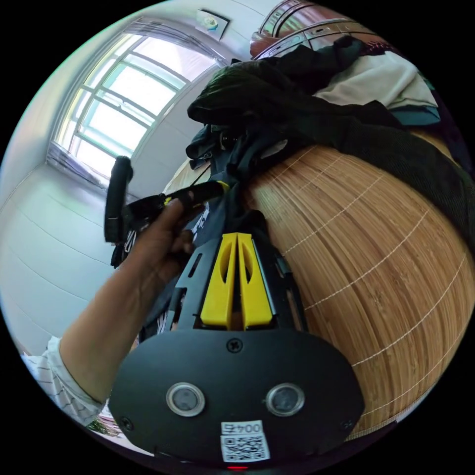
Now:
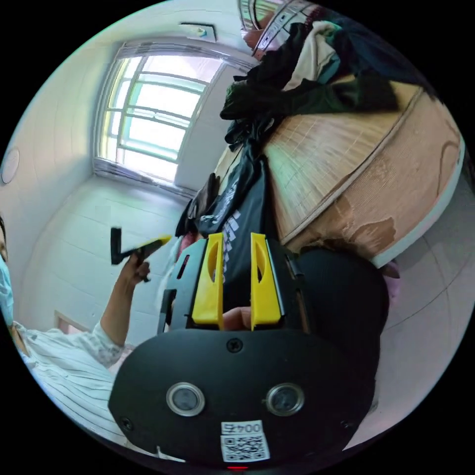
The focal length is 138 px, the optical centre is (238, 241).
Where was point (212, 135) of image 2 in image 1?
[174, 141]
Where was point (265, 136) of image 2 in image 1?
[261, 167]
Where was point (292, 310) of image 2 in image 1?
on the gripper
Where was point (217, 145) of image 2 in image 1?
[176, 155]
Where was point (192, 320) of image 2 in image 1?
on the gripper
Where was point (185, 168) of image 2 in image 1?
[137, 173]
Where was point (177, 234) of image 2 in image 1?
[113, 264]
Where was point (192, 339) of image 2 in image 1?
on the gripper
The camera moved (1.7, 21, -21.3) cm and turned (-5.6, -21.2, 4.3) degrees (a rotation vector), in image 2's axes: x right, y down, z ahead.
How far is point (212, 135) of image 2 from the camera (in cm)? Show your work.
Match in image 1: (174, 141)
Lens distortion: too large to triangulate
Depth ≈ 177.9 cm
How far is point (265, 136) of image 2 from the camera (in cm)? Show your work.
Match in image 1: (261, 167)
Lens distortion: too large to triangulate
Depth ≈ 41.3 cm
